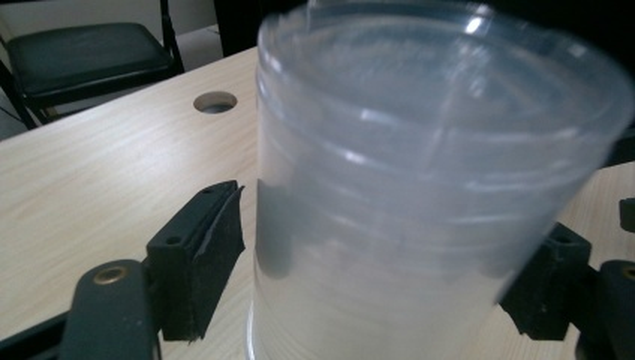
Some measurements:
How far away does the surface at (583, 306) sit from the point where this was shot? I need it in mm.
Roughly 68 mm.
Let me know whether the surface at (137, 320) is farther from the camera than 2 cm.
yes
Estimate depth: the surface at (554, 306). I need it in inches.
Roughly 2.9 in from the viewpoint.
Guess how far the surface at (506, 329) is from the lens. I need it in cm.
21.0 cm.
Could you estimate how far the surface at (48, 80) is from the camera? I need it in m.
I'd estimate 0.825 m.
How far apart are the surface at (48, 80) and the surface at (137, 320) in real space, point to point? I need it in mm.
1054 mm or so.
